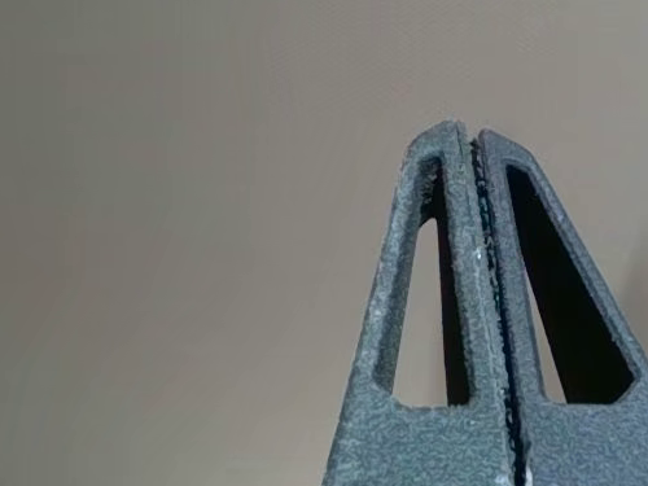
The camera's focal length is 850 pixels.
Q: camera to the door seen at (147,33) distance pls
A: 0.455 m
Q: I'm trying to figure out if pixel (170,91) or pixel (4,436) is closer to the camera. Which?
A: Pixel (170,91)
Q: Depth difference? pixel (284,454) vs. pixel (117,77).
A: 0.325 m
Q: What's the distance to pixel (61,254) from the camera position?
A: 0.608 m
